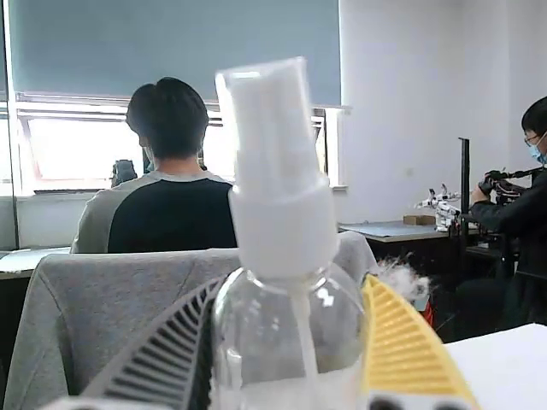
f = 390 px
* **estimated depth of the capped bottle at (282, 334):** 9.3 centimeters
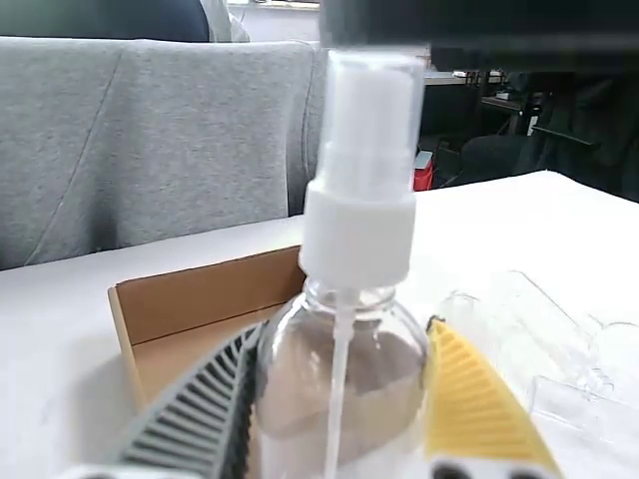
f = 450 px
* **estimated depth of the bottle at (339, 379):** 9.5 centimeters
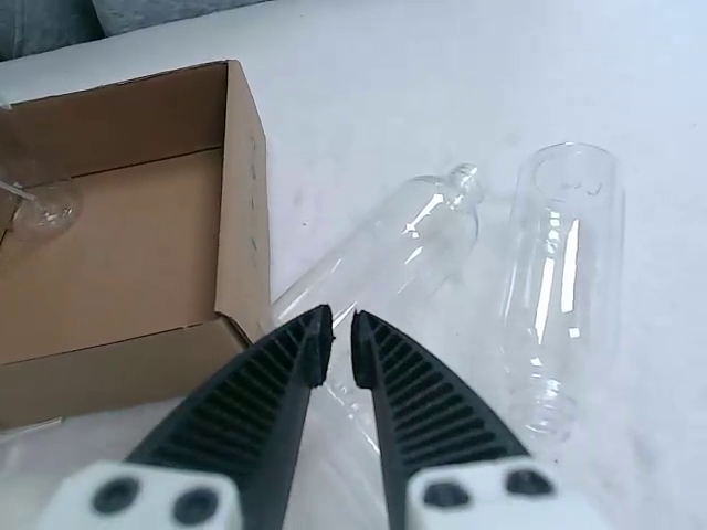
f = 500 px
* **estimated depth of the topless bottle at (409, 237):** 25.1 centimeters
